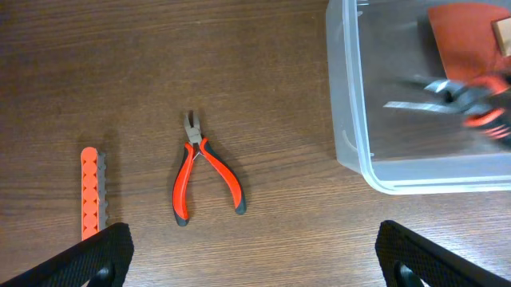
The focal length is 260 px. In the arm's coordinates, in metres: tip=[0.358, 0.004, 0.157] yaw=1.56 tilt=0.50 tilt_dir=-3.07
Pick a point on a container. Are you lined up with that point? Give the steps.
Container: at (416, 155)
Spot straight below the gripper: (262, 184)
Offset right in the picture: about 0.155 m
Offset up in the picture: about 0.032 m
Picture right, in the arm's axes = (cos(yaw), sin(yaw)) = (cos(1.56), sin(1.56)) = (0.011, 1.000)
Picture up, in the arm's axes = (-sin(yaw), cos(yaw)) = (-1.000, 0.011)
Move = offset right * picture right + offset up * picture up = 0.155 * (0.011, 1.000) + 0.032 * (-1.000, 0.011) = (-0.030, 0.155) m
Goal = tip + move = (0.358, 0.004) + (-0.030, 0.155) = (0.328, 0.159) m
Length of the move = sqrt((-0.030)^2 + 0.155^2) = 0.158 m
Lined up (within 0.02 m)? 0.158 >= 0.02, so no
